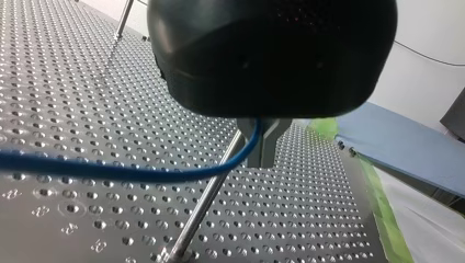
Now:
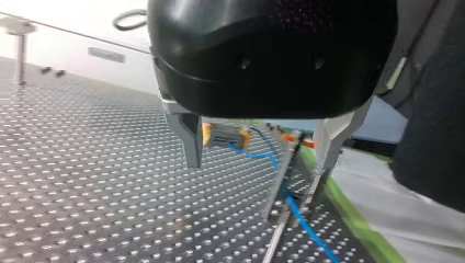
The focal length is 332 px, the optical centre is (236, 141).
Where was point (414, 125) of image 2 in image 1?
out of view
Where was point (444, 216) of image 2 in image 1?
out of view
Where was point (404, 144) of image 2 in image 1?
out of view
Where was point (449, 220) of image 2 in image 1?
out of view
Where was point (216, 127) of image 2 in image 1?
hidden
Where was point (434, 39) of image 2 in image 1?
out of view
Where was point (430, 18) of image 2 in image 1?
out of view
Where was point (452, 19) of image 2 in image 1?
out of view
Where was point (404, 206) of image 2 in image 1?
out of view
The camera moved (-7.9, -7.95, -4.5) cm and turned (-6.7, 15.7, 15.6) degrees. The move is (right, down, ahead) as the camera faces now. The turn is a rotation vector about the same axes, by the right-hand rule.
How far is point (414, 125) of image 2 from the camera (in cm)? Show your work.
In image 1: out of view, so can't triangulate
Depth ≈ 82.2 cm
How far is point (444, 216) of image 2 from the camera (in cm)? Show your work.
In image 1: out of view, so can't triangulate
Depth ≈ 67.2 cm
